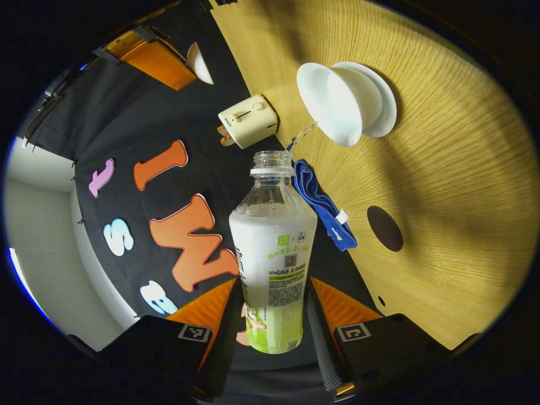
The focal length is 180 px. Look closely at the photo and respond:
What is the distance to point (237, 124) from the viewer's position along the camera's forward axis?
0.463 m

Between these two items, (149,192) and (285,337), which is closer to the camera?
(285,337)

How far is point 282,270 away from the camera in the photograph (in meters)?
0.098

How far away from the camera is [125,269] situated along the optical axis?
2.076 ft

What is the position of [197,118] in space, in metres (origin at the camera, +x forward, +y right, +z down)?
(0.703, -0.338, -0.440)

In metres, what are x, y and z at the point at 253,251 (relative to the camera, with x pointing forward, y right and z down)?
(0.097, -0.009, 0.031)

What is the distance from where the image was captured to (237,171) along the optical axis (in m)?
0.667

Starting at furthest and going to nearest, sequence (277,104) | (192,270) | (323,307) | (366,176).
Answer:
(192,270), (277,104), (366,176), (323,307)

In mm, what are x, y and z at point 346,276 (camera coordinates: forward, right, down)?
(588, 290, 319)

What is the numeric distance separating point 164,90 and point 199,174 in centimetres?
59.7

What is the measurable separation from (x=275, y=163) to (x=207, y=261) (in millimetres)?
613

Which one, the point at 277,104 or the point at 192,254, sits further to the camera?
the point at 192,254

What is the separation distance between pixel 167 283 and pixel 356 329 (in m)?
0.793

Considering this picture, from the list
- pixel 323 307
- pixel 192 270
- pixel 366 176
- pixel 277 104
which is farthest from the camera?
pixel 192 270

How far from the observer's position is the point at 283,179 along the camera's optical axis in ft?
0.361

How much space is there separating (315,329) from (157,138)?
3.058 feet

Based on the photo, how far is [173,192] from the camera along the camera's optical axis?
657 mm

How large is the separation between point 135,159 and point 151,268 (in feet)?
1.934

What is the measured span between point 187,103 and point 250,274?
2.964 ft

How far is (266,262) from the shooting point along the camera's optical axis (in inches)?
3.79

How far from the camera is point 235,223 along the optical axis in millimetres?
99

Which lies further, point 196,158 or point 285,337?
point 196,158

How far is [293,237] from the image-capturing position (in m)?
0.095
